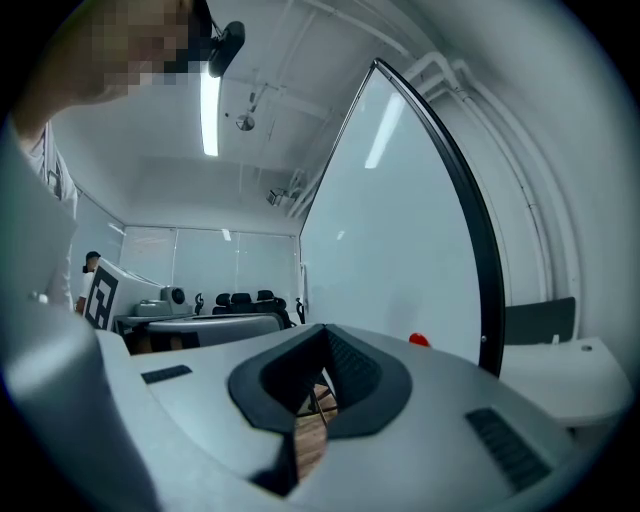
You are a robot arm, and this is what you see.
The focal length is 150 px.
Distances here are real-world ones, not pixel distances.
**I'd like to know the distance between the spot at pixel (381, 142) and the spot at pixel (284, 198).**
3.10 m

**the spot at pixel (187, 210) further than 1.3 m from cam
Reply YES or NO.**
YES

**Estimate the extra distance from the camera to the spot at pixel (232, 208) compared with the spot at pixel (381, 142).**
2.51 m

**What is the distance between the camera and the spot at pixel (284, 198)?**
3.02 m

